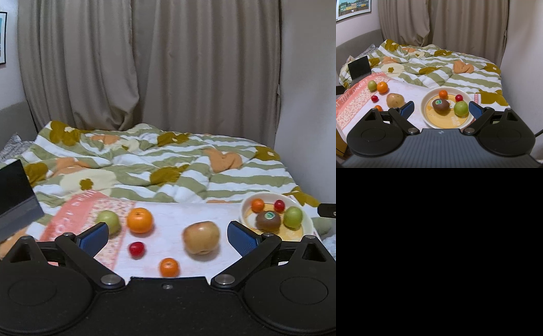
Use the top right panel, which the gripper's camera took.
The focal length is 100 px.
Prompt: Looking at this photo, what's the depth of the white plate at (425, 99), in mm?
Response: Roughly 367 mm.

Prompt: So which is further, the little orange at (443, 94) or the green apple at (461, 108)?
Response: It would be the little orange.

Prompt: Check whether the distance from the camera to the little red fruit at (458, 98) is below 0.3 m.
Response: no

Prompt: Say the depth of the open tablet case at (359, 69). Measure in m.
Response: About 0.817 m from the camera.

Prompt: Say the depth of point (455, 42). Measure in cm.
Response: Approximately 138.2 cm.

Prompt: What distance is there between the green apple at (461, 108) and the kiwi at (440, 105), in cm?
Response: Roughly 7.1 cm.

